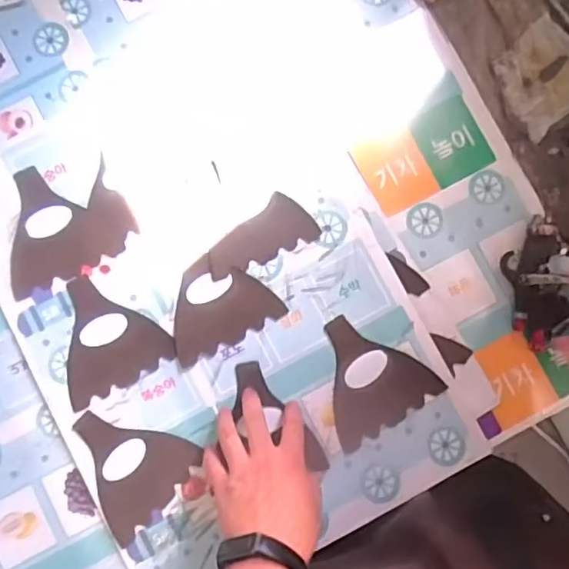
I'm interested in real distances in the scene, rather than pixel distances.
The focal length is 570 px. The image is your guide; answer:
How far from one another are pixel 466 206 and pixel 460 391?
199 millimetres

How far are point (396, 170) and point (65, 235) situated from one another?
1.188 feet

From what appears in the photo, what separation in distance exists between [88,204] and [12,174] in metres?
0.08

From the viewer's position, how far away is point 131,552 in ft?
1.93

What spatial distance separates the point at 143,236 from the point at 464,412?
1.262ft

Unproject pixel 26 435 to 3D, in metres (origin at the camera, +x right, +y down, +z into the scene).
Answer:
(-0.272, 0.159, 0.605)

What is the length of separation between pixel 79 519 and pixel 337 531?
0.27 metres

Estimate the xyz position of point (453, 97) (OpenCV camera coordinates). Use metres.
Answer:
(0.186, -0.206, 0.631)

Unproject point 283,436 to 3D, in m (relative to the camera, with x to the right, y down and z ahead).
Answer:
(-0.001, 0.143, 0.542)

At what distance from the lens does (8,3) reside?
0.63 metres

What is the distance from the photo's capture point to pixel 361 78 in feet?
2.09

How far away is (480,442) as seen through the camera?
1.960 feet

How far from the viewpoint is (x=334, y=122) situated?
0.62 meters

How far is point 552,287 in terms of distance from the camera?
1.979ft

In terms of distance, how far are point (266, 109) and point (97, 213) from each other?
214mm

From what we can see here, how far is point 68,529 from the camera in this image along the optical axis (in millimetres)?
599

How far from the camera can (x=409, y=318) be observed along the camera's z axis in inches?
23.77

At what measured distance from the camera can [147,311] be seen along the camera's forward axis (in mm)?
604
